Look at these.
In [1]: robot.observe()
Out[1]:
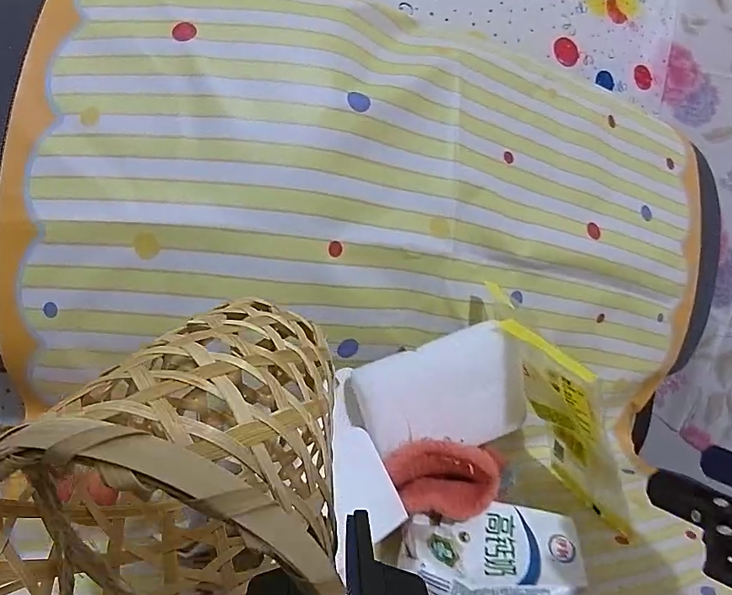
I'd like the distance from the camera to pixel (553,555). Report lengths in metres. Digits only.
0.256

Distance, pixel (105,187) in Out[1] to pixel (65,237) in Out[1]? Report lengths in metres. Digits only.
0.037

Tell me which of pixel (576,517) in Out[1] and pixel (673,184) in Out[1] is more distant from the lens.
pixel (673,184) in Out[1]

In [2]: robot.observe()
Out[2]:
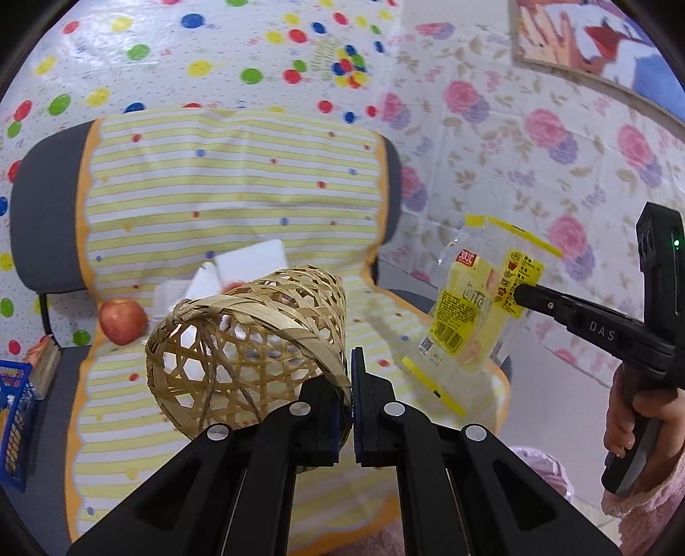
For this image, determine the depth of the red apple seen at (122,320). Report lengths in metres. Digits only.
0.275

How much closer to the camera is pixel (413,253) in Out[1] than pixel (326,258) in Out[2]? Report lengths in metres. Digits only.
0.176

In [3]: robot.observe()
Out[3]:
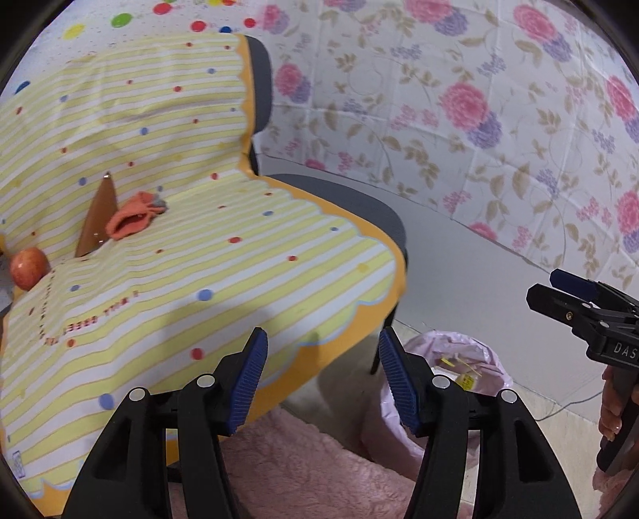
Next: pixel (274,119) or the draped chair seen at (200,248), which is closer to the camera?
draped chair seen at (200,248)

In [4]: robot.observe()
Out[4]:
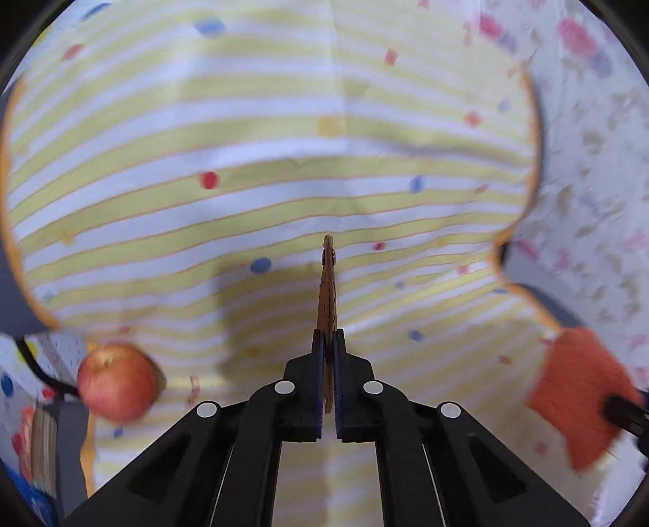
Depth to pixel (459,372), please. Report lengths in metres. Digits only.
0.207

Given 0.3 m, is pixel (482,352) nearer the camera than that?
yes

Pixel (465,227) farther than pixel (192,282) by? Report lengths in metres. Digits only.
0.098

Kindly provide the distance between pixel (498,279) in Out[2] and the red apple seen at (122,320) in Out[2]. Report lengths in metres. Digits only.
0.458

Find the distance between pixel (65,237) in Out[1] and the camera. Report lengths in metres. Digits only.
0.267

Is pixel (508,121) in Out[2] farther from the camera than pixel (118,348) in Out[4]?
yes

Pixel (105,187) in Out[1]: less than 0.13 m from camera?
no

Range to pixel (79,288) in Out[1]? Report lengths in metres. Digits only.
0.275

